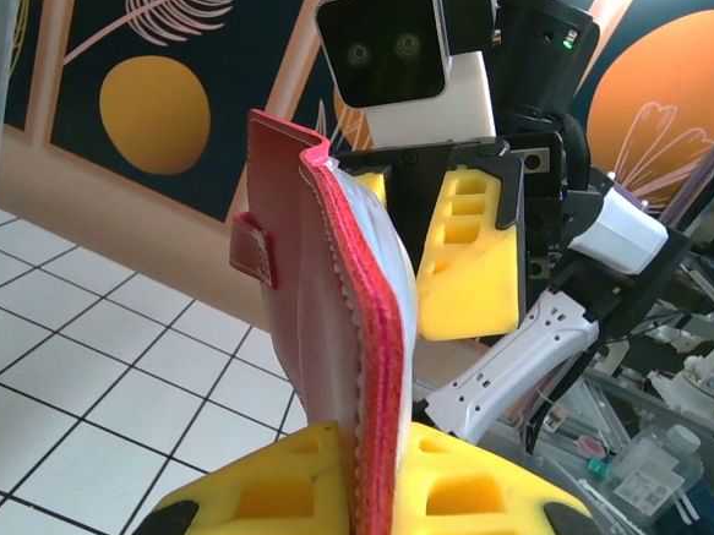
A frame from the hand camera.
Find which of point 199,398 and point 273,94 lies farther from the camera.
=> point 273,94
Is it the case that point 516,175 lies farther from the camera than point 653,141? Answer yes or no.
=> No
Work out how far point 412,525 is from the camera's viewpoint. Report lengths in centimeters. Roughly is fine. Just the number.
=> 6
